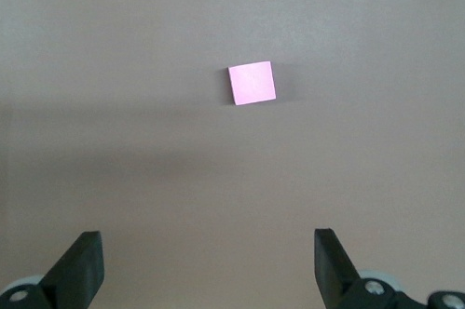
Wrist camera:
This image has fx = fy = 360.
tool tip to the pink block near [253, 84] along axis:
391 millimetres
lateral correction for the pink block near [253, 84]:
Right
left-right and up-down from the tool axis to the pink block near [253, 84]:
44 millimetres right, 45 millimetres up
